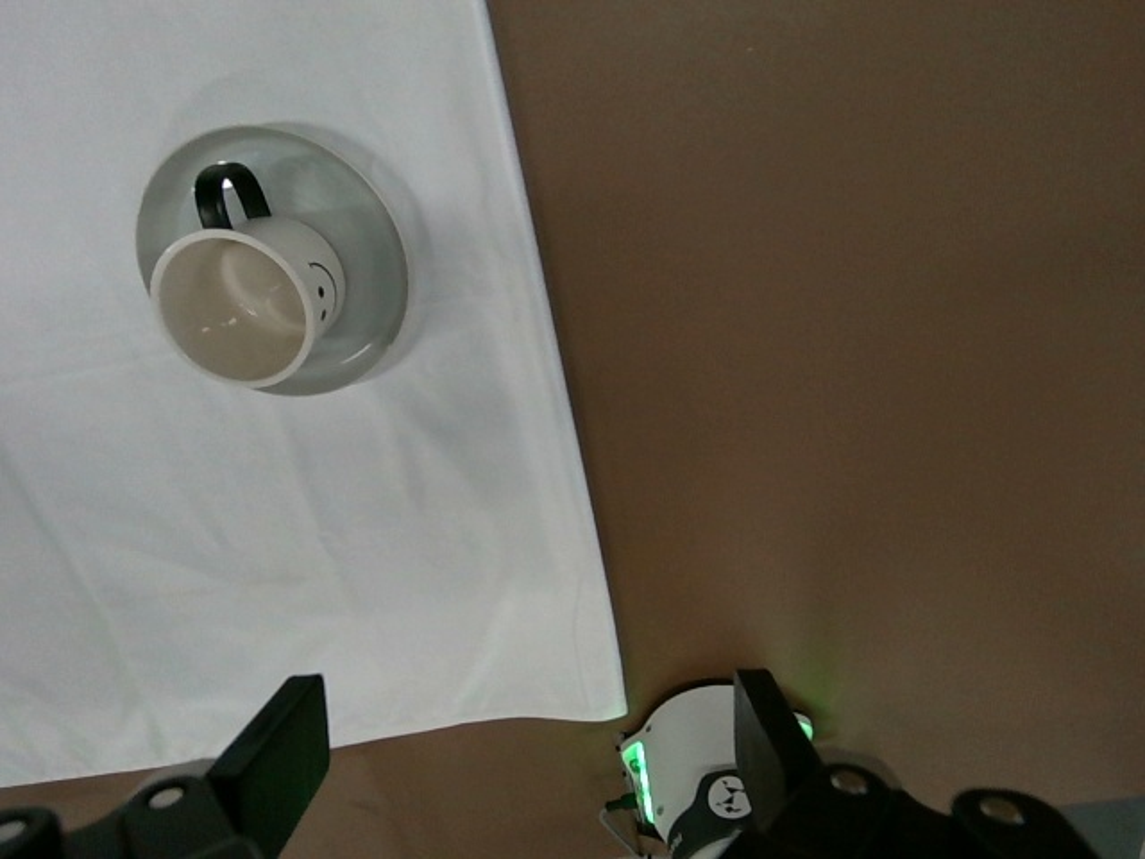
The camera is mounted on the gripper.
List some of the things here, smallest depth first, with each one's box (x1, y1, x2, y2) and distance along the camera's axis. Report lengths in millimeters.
- gray saucer: [136, 127, 408, 395]; 455 mm
- white mug: [150, 163, 345, 388]; 496 mm
- white cloth: [0, 0, 624, 786]; 596 mm

